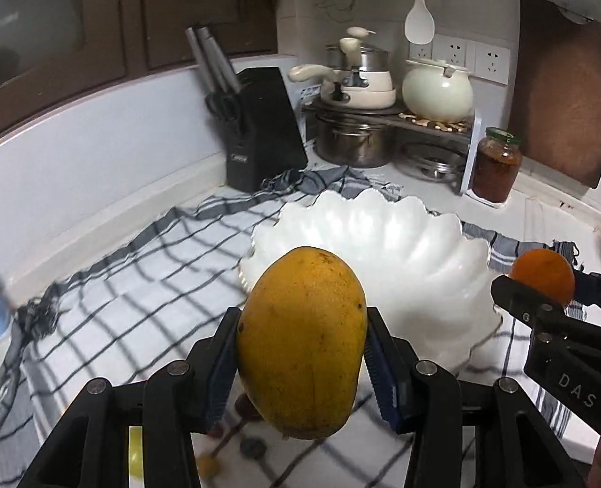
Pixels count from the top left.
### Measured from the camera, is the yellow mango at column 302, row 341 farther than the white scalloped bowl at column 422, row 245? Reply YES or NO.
NO

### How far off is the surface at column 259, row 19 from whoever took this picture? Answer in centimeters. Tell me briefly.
The surface at column 259, row 19 has a depth from the camera of 54.4 centimeters.

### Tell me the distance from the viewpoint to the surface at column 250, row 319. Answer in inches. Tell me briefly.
From the viewpoint of this photo, the surface at column 250, row 319 is 3.8 inches away.

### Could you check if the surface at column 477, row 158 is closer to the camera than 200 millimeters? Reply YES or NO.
NO

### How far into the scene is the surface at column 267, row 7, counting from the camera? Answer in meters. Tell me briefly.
In this image, the depth of the surface at column 267, row 7 is roughly 0.539 meters.

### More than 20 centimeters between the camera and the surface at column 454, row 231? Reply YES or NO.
YES

